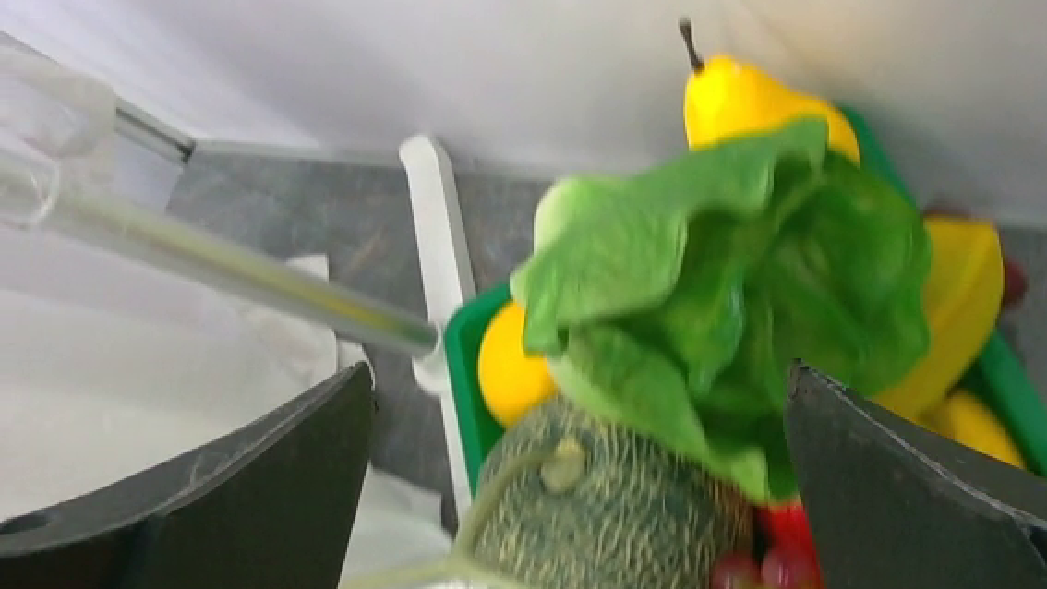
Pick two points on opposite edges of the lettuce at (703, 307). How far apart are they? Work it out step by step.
Actual size ≈ 10.9 cm
Edge pixels: (601, 415), (845, 158)
Size in pixels = √((845 - 601)² + (415 - 158)²) = 354 px
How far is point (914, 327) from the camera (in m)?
0.222
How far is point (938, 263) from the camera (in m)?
0.237
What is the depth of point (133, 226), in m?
0.291
